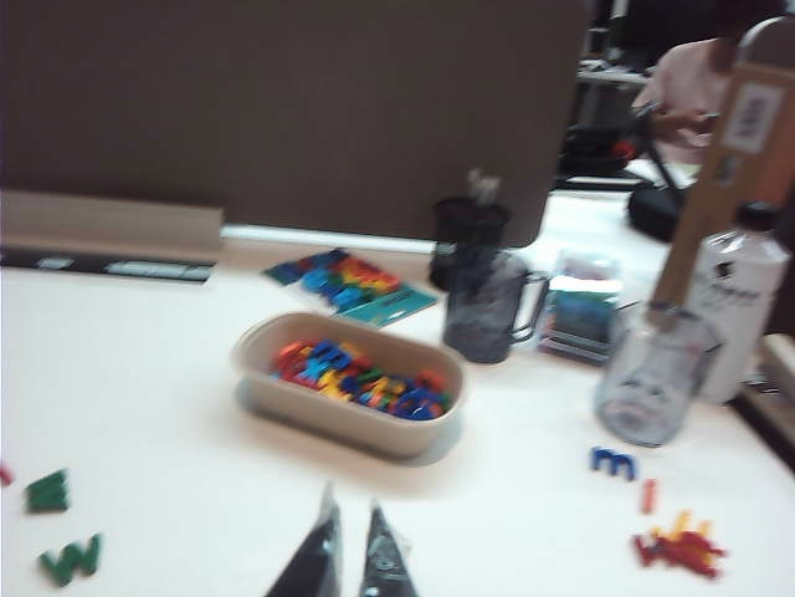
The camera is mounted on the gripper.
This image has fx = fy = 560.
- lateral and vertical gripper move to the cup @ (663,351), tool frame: right by 201 mm and down by 181 mm
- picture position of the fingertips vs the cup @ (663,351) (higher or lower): lower
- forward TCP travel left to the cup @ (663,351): 290 mm
